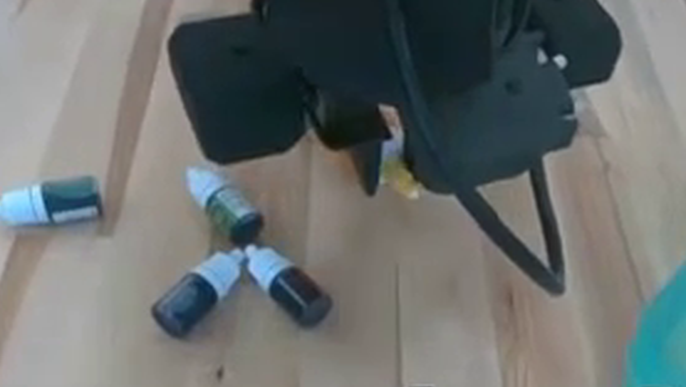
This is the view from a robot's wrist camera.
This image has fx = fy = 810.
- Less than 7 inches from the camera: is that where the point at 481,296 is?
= no
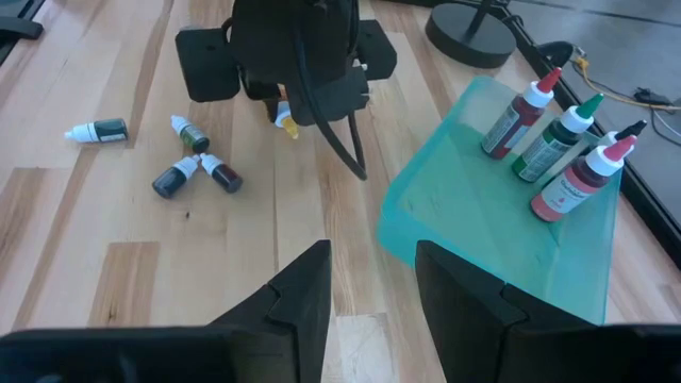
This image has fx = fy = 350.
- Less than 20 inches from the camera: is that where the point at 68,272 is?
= yes
